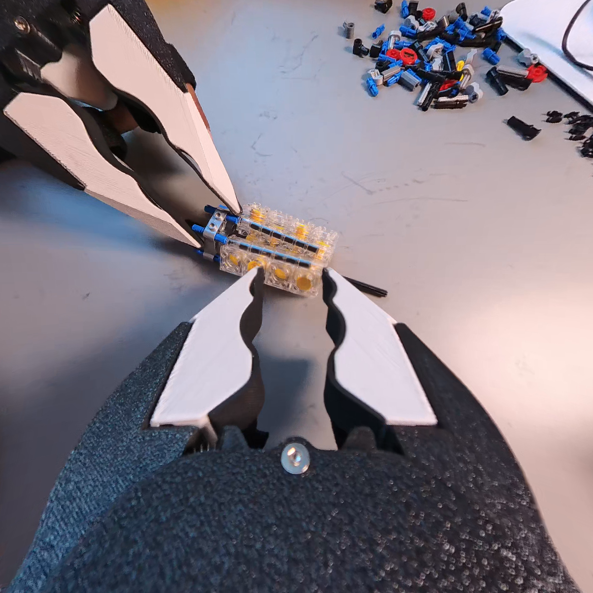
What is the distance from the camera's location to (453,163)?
195 mm

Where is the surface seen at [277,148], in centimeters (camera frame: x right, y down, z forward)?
(-1.5, -12.3, 20.7)

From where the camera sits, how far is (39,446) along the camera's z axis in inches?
6.08

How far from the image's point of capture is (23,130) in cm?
11.9

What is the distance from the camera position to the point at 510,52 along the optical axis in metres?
0.22

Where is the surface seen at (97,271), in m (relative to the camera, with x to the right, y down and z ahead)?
(-0.146, -0.019, 0.184)

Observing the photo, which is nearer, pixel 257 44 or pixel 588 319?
pixel 588 319

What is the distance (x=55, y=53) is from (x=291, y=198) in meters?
0.14

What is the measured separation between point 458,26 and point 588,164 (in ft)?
0.54

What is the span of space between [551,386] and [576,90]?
0.24 metres

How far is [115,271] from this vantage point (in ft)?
0.60

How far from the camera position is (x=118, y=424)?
6.1cm

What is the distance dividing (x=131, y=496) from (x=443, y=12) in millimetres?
400

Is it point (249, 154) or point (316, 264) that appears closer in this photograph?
point (316, 264)

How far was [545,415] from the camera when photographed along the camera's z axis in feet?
0.48

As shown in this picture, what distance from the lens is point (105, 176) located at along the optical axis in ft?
0.44

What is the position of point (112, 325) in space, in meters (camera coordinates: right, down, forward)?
(-0.127, 0.019, 0.173)

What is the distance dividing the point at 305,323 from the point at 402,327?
0.272ft

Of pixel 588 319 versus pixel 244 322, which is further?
pixel 588 319

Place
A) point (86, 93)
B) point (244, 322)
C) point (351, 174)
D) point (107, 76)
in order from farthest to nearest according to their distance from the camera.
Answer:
point (351, 174) > point (86, 93) > point (107, 76) > point (244, 322)

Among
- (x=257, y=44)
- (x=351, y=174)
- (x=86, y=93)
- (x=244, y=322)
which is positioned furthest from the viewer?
(x=257, y=44)

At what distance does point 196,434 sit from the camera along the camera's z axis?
2.36 inches

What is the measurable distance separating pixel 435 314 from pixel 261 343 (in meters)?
0.12
